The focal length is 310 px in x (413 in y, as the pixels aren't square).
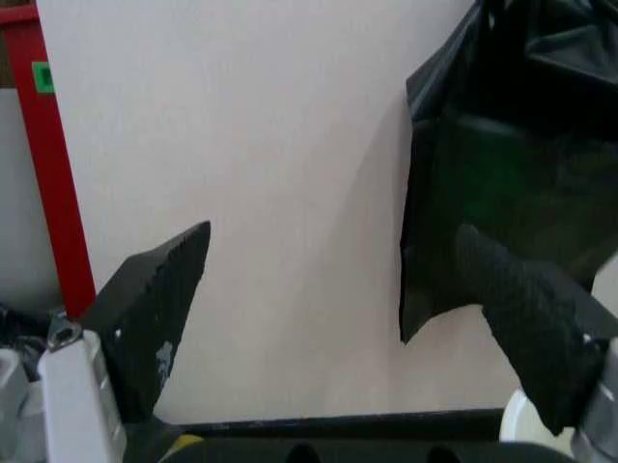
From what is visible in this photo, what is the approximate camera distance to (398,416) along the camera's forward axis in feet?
1.949

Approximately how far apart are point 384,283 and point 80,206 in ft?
1.574

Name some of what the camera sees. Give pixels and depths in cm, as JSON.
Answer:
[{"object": "bag", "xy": [512, 146], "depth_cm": 38.8}]

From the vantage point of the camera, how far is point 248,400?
1.903 ft

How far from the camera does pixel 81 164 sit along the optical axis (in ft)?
1.470

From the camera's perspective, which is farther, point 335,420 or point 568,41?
point 335,420

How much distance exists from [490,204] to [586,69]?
0.486 feet

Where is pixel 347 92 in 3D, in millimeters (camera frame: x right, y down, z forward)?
(55, -150, 437)

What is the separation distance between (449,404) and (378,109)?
43.7 centimetres

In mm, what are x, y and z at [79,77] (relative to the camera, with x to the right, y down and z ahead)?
(-310, -160, 418)

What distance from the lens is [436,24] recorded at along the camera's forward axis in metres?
0.419

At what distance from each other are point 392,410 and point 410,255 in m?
0.283

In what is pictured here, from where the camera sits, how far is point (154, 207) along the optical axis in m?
0.470

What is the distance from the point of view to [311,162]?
1.508 feet

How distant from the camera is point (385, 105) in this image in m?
0.443

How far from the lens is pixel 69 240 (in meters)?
0.643

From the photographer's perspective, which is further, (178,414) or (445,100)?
(178,414)
